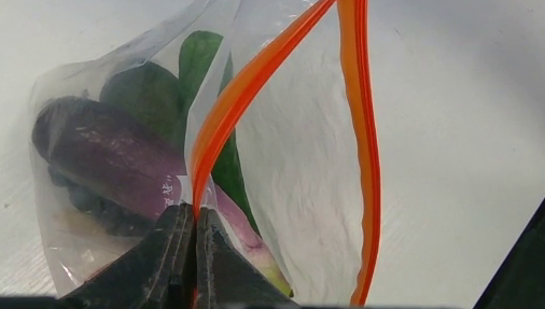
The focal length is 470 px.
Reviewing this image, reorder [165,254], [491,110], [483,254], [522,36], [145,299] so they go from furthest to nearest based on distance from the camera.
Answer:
[522,36] > [491,110] > [483,254] > [165,254] > [145,299]

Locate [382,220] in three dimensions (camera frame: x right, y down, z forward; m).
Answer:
(0.090, 0.055, 0.402)

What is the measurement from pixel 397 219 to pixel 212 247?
32.6cm

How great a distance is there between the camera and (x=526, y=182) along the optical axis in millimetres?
478

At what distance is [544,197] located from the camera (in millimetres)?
480

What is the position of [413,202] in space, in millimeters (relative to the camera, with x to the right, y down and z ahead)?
(119, 42, 420)

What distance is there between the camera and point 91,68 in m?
0.351

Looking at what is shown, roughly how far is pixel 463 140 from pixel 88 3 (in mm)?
363

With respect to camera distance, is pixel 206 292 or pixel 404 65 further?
pixel 404 65

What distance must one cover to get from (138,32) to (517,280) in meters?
0.387

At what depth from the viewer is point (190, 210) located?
0.447ft

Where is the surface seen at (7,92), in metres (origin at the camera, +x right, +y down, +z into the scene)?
(-0.195, -0.046, 0.321)

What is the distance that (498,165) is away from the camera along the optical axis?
0.474m

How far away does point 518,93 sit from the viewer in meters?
0.522

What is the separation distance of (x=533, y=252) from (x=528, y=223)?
3.2 centimetres

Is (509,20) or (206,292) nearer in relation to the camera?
(206,292)

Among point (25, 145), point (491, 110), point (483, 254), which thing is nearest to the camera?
point (25, 145)

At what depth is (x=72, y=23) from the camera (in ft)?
1.184

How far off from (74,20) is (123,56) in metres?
0.050

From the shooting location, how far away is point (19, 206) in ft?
0.974

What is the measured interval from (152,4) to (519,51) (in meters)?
0.401

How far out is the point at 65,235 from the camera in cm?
29.8

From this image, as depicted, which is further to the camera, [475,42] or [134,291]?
[475,42]
